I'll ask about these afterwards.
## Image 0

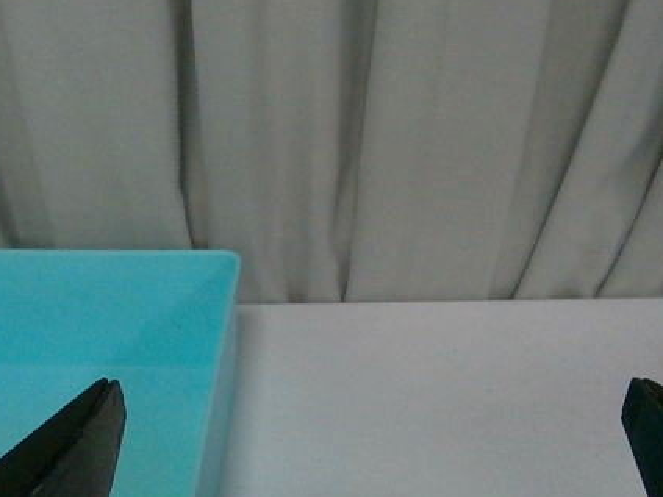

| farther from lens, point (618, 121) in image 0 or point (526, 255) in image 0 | point (526, 255) in image 0 |
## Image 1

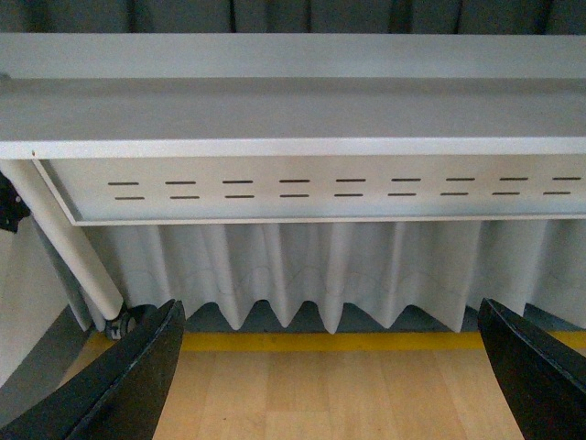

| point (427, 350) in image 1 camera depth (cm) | 76 |
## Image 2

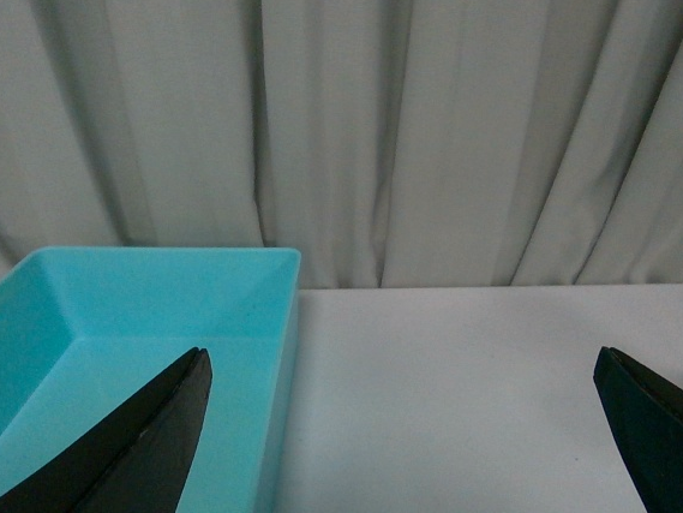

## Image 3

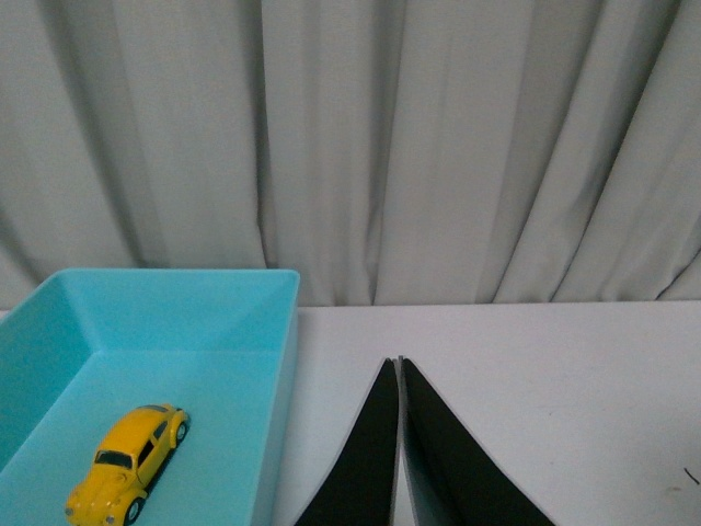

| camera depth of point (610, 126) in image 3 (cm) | 42 |
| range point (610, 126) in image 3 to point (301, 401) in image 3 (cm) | 40 |
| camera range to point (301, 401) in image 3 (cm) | 41 |
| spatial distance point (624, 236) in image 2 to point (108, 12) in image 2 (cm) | 52 |
